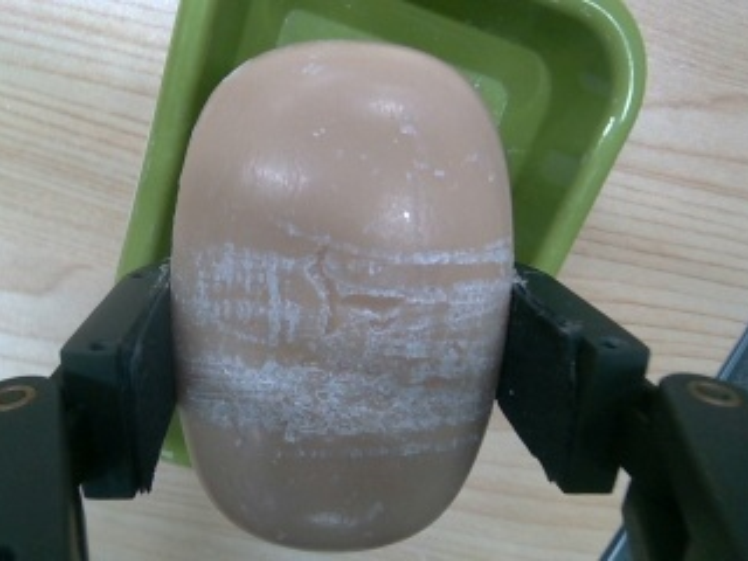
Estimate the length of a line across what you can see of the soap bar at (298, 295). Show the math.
Real span ≈ 5.3 cm
Edges: (174, 295), (508, 295)
Span in the image = 508 - 174 = 334 px
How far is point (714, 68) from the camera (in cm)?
13.3
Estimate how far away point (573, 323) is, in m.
0.073
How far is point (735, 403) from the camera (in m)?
0.063
